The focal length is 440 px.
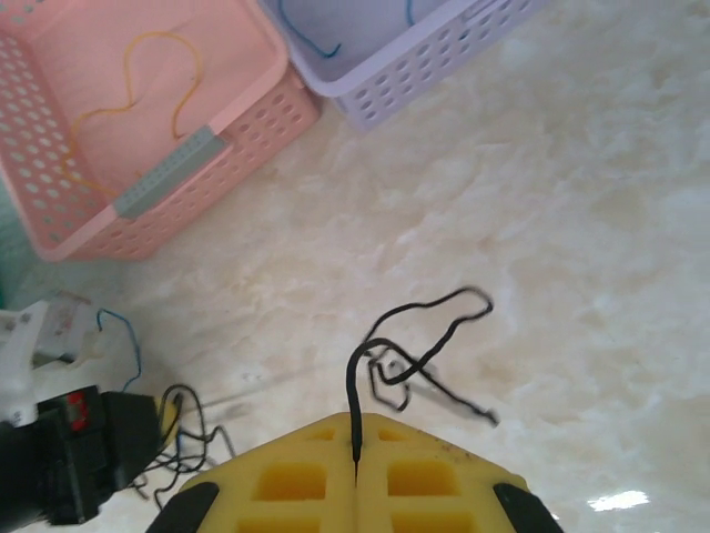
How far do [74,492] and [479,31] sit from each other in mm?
347

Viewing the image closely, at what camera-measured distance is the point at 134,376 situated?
0.346 metres

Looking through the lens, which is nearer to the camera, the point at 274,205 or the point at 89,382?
the point at 274,205

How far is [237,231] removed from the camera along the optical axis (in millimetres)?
338

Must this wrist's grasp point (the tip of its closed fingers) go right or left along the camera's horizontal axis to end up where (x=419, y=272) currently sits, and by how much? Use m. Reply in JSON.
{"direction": "right", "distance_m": 0.043}

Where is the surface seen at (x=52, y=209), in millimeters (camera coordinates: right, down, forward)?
(-219, -45, 312)

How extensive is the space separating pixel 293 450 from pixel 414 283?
9.06 inches

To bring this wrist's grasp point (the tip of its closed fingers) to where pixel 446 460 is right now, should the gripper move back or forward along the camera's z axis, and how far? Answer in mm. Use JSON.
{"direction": "back", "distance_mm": 23}

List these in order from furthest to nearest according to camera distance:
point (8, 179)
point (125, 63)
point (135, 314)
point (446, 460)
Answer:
point (125, 63), point (135, 314), point (8, 179), point (446, 460)

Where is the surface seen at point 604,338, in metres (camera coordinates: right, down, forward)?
(0.151, 0.041, 0.263)

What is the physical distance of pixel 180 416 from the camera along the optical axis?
33.0 centimetres

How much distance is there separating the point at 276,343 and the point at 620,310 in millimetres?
227

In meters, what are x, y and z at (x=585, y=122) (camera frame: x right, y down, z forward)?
(0.149, -0.096, 0.281)

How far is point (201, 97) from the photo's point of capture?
358mm

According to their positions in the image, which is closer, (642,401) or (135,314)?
(642,401)

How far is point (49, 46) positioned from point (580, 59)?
0.465 meters

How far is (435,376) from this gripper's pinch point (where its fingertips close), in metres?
0.202

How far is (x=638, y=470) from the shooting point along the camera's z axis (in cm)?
24.9

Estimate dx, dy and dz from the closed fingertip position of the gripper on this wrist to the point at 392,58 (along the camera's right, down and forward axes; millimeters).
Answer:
(19, -149, 138)

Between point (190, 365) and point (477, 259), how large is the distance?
0.746 feet

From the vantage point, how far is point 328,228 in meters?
0.319

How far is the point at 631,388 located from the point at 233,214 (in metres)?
0.295

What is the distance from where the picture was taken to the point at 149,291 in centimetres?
35.3

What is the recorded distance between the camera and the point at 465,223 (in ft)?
0.962

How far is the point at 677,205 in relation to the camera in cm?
26.1

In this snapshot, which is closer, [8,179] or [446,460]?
[446,460]

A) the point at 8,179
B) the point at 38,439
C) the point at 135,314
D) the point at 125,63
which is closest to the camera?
the point at 38,439
